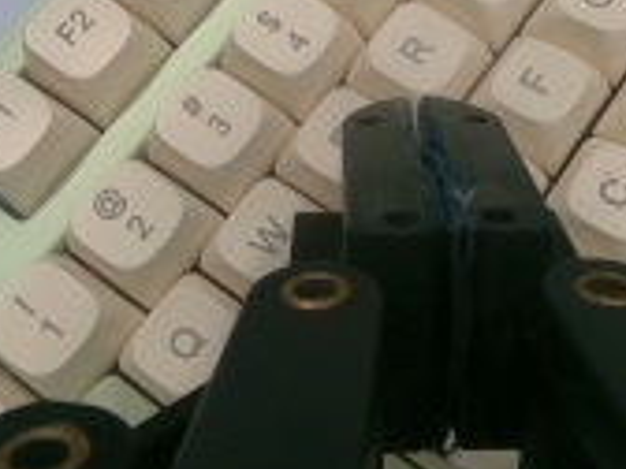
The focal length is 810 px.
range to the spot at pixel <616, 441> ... 6 cm
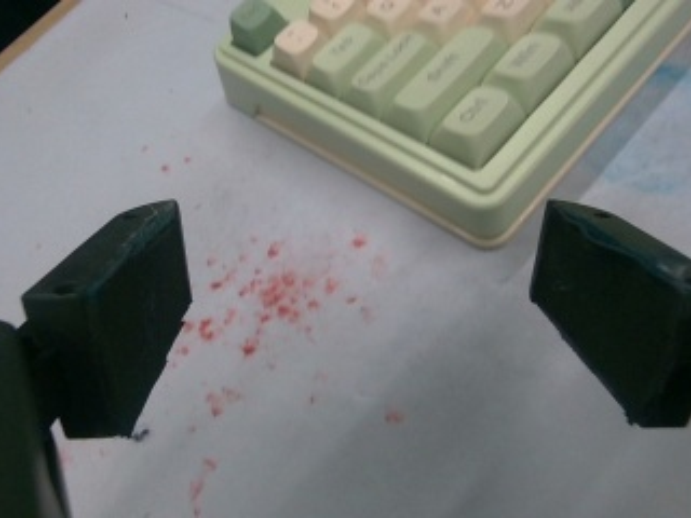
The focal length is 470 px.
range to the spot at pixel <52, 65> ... 31 cm
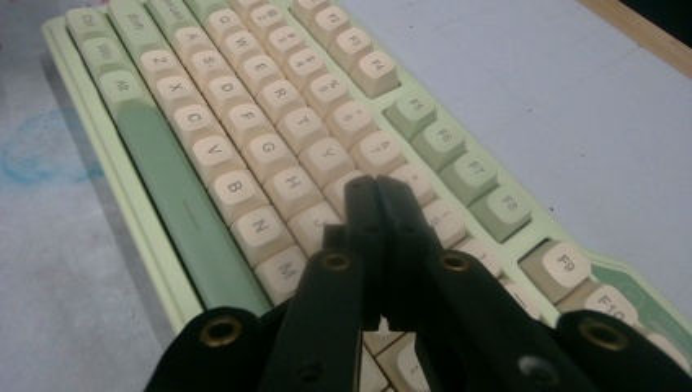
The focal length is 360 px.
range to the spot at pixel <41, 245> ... 14 cm
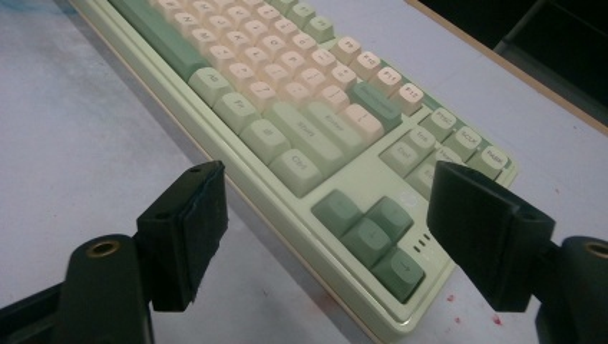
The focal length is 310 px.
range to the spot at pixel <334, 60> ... 21 cm
